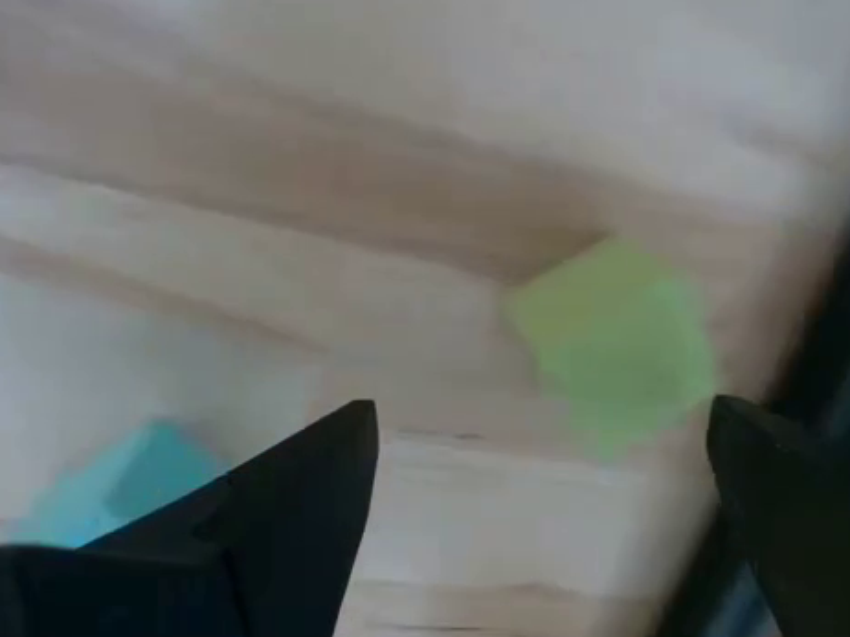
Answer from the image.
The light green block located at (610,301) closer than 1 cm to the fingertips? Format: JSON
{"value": false}
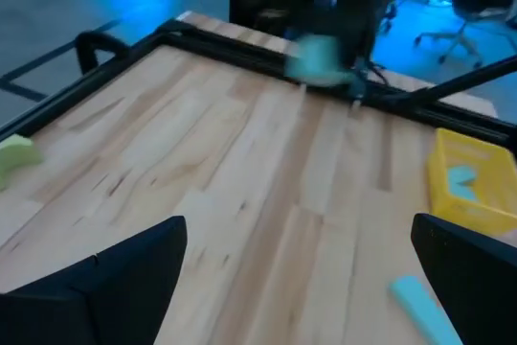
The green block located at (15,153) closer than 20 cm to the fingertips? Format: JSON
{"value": false}
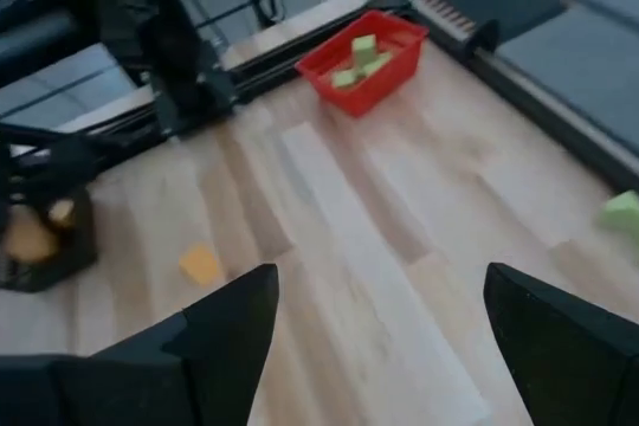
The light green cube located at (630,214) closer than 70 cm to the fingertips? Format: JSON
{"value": true}
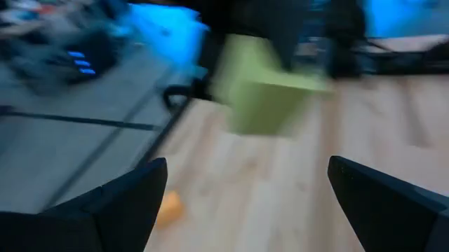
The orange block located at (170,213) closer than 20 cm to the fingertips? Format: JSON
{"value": false}
